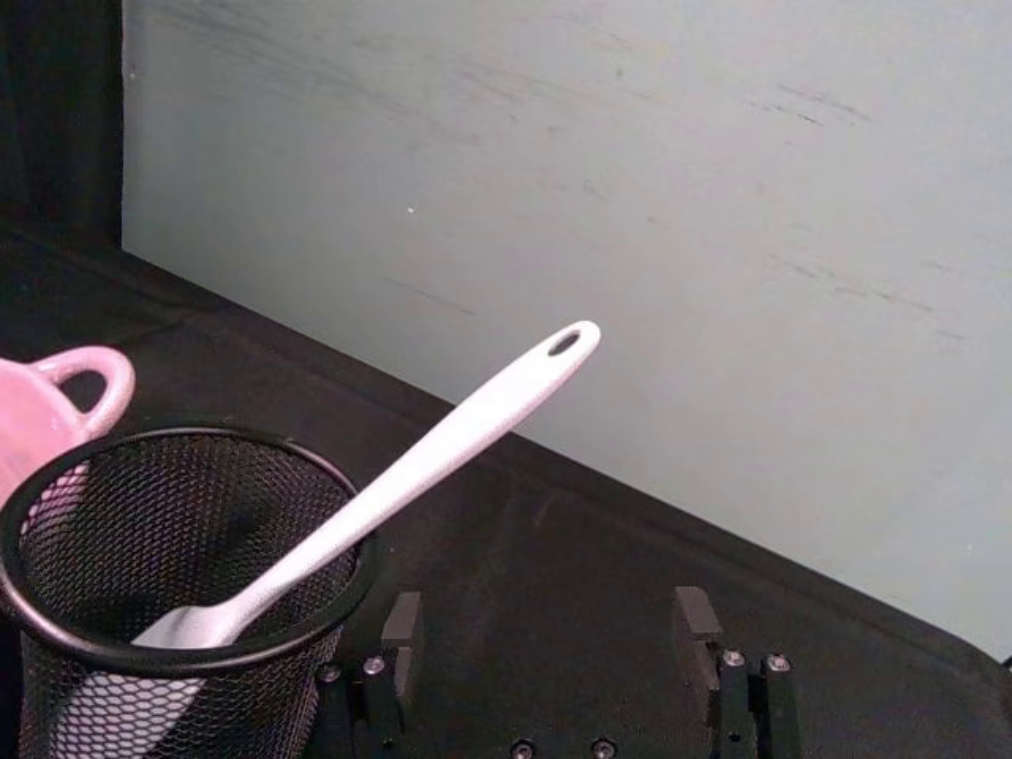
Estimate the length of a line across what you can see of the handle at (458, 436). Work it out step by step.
Physical size ≈ 13.2 cm
Edge pixels: (233, 617), (596, 327)
Apparent size = sqrt((596 - 233)^2 + (617 - 327)^2) = 465 px
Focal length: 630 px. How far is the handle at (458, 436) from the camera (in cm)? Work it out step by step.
Depth = focal length * physical size / apparent size = 630 * 13.2 / 465 = 17.9 cm
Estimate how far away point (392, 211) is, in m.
0.746
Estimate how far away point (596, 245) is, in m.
0.688
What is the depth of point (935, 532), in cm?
69.0
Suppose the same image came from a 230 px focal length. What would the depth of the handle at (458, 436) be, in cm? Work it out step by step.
Depth = focal length * physical size / apparent size = 230 * 13.2 / 465 = 6.5 cm
